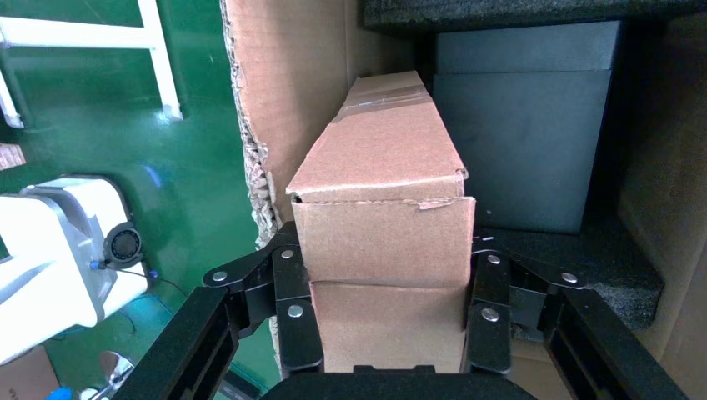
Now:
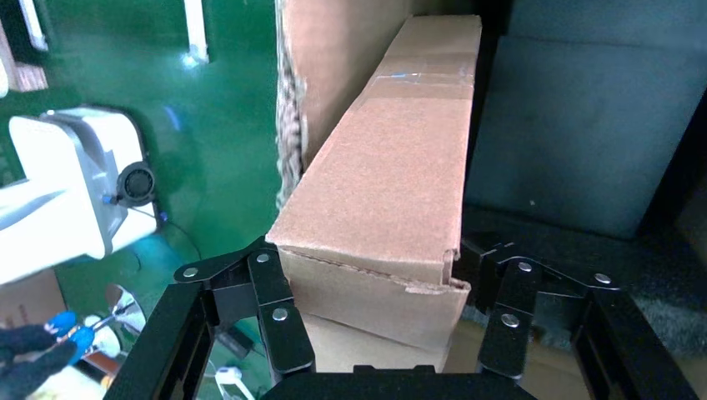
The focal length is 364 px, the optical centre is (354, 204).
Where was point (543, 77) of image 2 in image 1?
[475, 104]
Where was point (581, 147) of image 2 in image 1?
[519, 158]
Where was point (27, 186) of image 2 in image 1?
[12, 263]
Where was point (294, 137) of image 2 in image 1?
[263, 191]
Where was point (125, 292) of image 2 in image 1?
[121, 358]
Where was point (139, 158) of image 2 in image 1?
[124, 220]
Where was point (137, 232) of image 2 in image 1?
[129, 294]
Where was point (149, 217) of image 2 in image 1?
[139, 276]
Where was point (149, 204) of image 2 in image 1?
[138, 264]
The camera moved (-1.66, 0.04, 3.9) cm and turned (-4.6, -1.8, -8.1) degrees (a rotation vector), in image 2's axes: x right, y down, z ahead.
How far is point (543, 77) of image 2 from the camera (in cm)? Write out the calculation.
In image 1: (475, 104)
Lens distortion: small
Without the rotation = (475, 104) rotated by (4.6, 1.8, 8.1) degrees = (506, 90)
Shift in x = 506 - 543 = -37 px
Pixels from centre = 506 - 354 = 152 px
Depth = (focal length * move right - pixels from centre * move ahead) / shift = (364 * (-1.66) - 152 * 3.9) / (-37) = (-604.24 - 592.8) / (-37) = -1197.04 / (-37) = 32.4 cm
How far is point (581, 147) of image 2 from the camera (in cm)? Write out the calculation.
In image 1: (519, 158)
Lens distortion: small
Without the rotation = (519, 158) rotated by (4.6, 1.8, 8.1) degrees = (542, 152)
Shift in x = 542 - 581 = -39 px
Pixels from centre = 542 - 354 = 188 px
Depth = (focal length * move right - pixels from centre * move ahead) / shift = (364 * (-1.66) - 188 * 3.9) / (-39) = (-604.24 - 733.2) / (-39) = -1337.44 / (-39) = 34.3 cm
